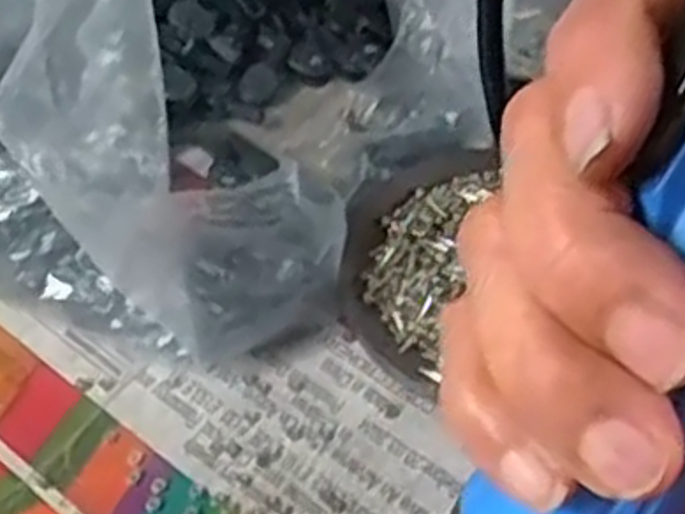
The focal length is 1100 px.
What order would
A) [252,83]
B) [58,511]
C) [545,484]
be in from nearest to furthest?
[545,484] < [58,511] < [252,83]

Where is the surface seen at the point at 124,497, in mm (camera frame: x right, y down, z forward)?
(-63, 70, 324)

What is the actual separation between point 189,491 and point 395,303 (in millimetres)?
85

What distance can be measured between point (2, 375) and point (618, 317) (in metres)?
0.25

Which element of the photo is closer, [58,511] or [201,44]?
[58,511]

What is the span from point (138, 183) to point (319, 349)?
79mm

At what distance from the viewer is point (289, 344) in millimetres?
358

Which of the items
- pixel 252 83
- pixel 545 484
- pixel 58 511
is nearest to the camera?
pixel 545 484

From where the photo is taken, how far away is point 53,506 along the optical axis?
0.32 m

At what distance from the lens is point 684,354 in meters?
0.15

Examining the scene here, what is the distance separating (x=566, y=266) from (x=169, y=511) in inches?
7.81

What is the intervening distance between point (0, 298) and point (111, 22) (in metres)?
0.10

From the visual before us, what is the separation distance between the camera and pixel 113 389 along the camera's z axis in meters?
0.35

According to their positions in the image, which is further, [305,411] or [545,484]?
[305,411]

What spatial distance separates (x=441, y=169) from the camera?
38.5 centimetres

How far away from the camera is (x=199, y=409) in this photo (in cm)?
34.3

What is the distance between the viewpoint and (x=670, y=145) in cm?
15.5

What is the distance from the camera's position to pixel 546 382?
157 millimetres

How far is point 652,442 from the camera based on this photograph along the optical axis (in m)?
0.15

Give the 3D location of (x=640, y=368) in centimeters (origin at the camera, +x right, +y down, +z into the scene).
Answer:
(4.2, 1.6, 15.4)

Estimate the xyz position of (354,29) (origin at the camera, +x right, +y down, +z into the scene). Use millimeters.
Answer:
(5, -98, 468)

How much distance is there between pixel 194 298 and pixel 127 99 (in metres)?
0.07

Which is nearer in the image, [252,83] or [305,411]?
[305,411]
